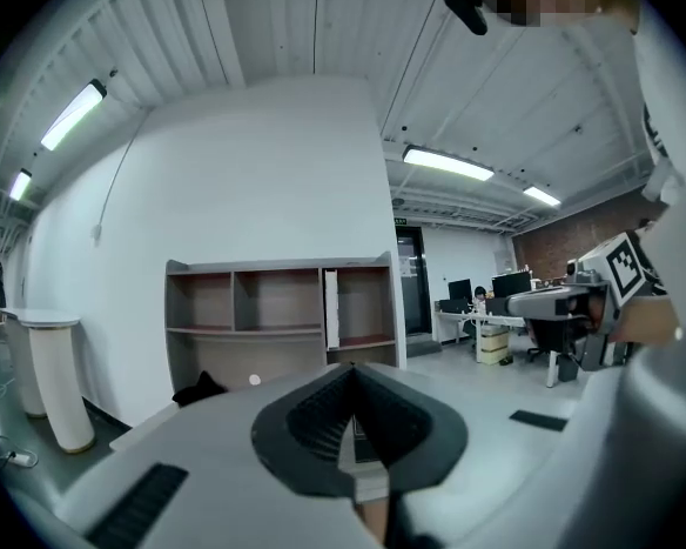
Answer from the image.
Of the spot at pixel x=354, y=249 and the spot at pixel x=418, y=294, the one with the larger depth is the spot at pixel x=418, y=294.
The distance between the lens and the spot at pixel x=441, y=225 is three hundred fifty-four centimetres.
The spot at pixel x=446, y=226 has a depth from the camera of three hundred fifty-nine centimetres.
